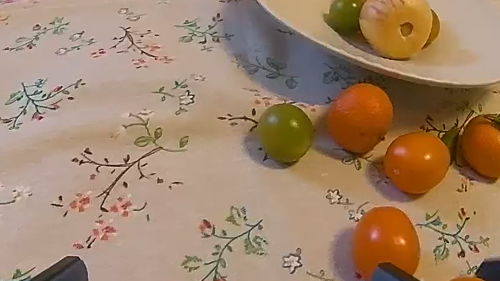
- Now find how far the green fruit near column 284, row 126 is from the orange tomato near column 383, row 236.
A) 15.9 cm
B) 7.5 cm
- B) 7.5 cm
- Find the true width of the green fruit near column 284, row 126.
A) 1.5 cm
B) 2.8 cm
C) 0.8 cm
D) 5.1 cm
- B) 2.8 cm
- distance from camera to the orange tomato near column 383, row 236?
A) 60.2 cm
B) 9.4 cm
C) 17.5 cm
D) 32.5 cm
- C) 17.5 cm
